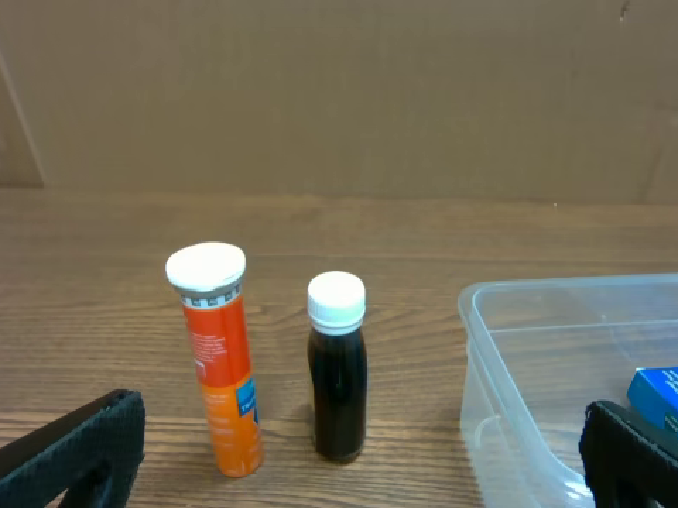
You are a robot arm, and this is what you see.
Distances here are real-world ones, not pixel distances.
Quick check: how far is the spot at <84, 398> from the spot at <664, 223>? approximately 63.6 cm
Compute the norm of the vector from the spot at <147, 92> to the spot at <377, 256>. approximately 34.9 cm
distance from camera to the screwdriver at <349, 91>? I can't spot any screwdriver.
